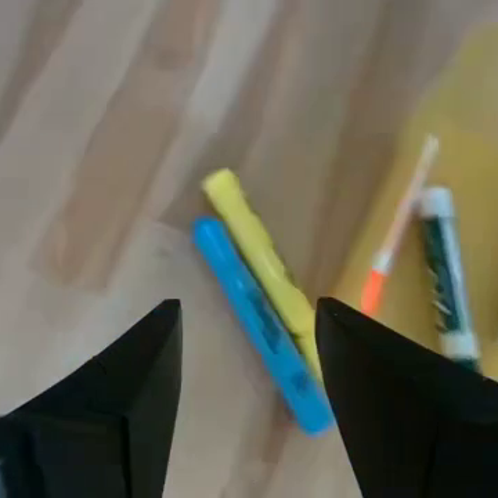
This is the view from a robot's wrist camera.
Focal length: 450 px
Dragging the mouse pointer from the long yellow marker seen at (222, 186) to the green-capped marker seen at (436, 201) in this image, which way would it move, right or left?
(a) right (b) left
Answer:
a
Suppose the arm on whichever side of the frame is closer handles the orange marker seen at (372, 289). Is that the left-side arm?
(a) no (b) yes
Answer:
a
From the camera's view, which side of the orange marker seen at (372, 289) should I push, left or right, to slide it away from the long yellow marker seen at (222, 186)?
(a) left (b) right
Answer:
a
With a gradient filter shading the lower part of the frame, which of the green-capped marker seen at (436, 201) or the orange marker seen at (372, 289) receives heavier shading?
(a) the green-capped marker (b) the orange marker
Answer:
b
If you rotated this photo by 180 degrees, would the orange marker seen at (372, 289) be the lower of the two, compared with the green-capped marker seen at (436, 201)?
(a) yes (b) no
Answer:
b
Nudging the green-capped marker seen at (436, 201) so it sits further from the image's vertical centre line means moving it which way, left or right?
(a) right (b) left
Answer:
a
